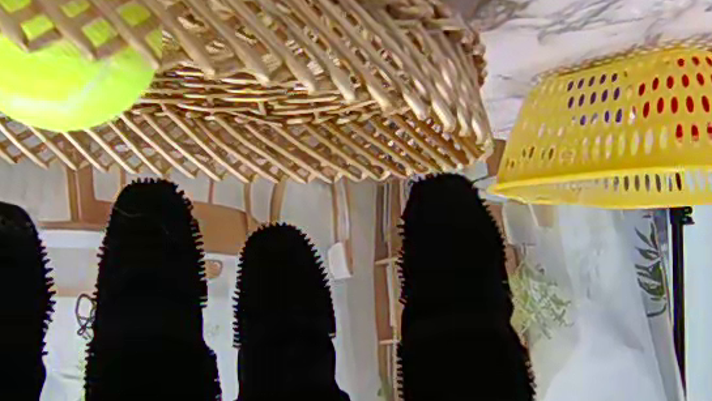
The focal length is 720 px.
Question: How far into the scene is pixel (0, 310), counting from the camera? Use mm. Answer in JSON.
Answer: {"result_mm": 102}

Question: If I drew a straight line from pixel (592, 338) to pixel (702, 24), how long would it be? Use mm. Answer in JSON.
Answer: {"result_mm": 913}

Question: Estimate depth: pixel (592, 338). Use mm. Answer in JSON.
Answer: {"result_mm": 1185}

